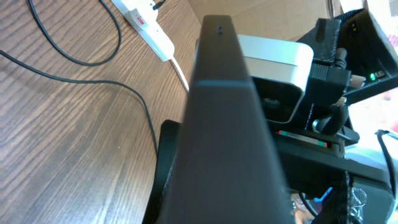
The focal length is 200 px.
Query: Would you say the spot at (363, 158) is behind the socket near (146, 18), depth-wise, from the camera's view? Yes or no?
Result: No.
Query: Would you say the spot at (38, 175) is behind the spot at (131, 56), depth-wise, from the camera's view? Yes or no?
Result: No.
Query: Would you say the spot at (291, 111) is behind the spot at (85, 46), depth-wise, from the camera's view? Yes or no?
Result: No.
Query: Would you say the spot at (379, 164) is behind the spot at (381, 174), depth-wise, from the camera's view? Yes or no?
Result: Yes.
